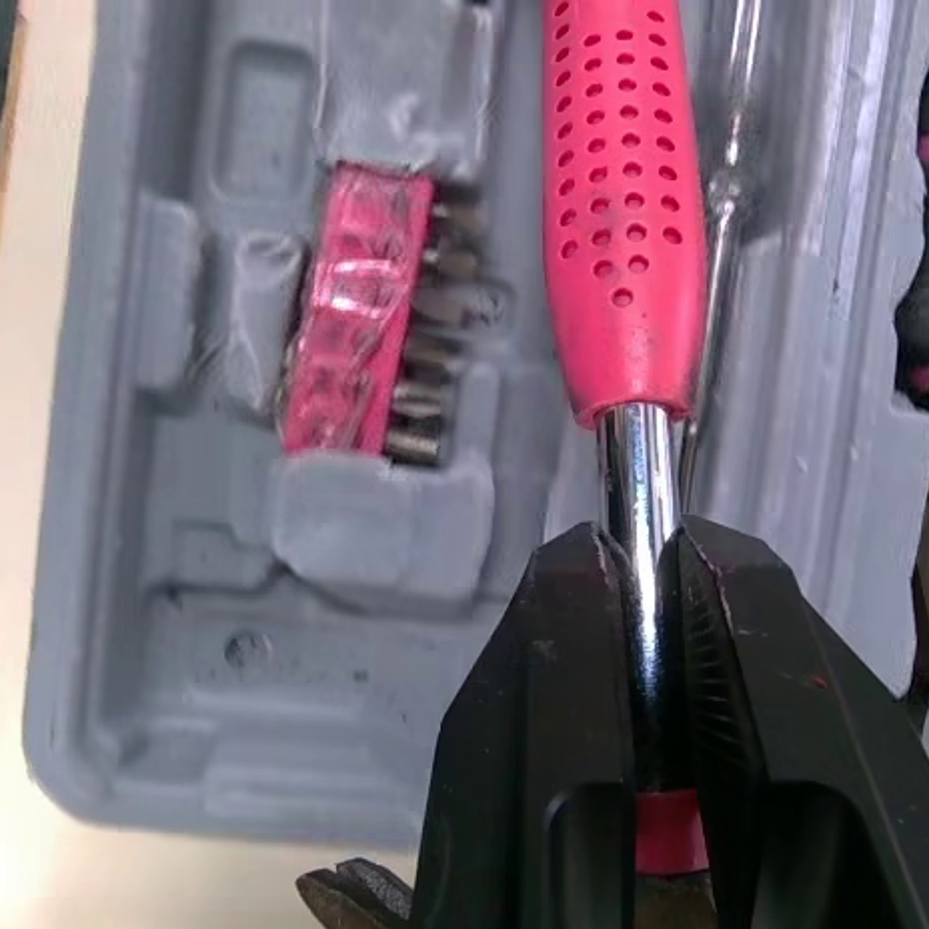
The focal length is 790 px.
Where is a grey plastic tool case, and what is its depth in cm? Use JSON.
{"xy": [263, 625], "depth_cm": 12.5}
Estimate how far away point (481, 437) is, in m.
0.130
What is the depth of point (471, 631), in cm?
13.0
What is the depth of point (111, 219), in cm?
11.8
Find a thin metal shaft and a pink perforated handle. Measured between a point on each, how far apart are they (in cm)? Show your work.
Thin metal shaft: pixel (637, 465), depth ~ 10.0 cm
Pink perforated handle: pixel (623, 235), depth ~ 10.6 cm
Offset in the image plane ~ 3.1 cm
Depth offset = 10.6 - 10.0 = 0.6 cm
Straight-line distance = sqrt(offset in the image plane**2 + depth offset**2) = sqrt(3.1**2 + 0.6**2) = 3.2 cm
